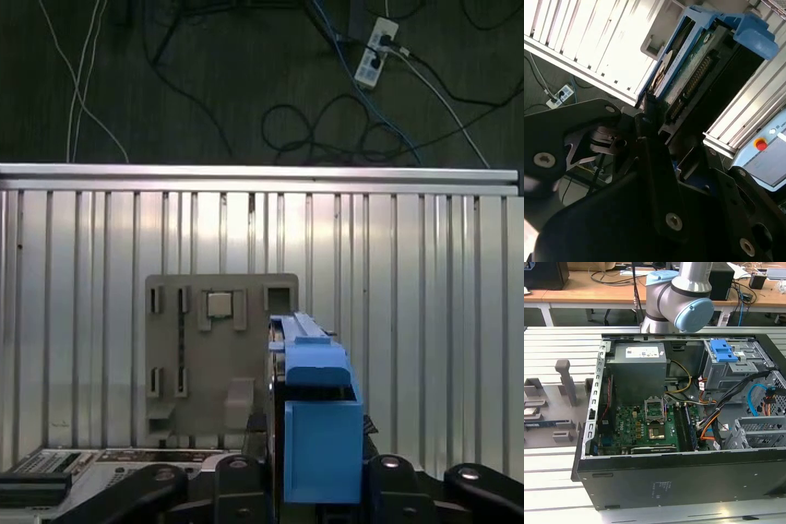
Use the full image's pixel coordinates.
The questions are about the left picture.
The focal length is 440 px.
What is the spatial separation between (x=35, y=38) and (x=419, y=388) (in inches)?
64.63

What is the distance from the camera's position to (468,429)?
1.931 feet

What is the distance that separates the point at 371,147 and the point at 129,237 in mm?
1074

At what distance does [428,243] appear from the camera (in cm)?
60.1

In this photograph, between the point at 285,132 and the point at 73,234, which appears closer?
the point at 73,234

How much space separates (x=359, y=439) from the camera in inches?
4.35

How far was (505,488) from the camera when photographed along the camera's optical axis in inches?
4.02

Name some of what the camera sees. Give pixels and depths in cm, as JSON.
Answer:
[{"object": "disk", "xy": [318, 438], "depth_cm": 11.0}]

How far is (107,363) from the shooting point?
59.8cm

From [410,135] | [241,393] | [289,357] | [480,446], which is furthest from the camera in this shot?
[410,135]

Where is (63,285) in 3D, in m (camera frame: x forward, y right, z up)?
(0.602, -0.272, -0.032)

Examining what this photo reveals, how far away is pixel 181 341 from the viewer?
0.59 meters

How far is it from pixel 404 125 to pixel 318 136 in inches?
11.68

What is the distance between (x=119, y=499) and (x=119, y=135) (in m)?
1.53

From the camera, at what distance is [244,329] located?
22.91 inches

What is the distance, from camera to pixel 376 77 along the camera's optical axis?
1.44m

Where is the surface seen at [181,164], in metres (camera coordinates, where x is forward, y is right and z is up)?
(1.466, -0.268, 0.327)

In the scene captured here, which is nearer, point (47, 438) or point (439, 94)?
point (47, 438)
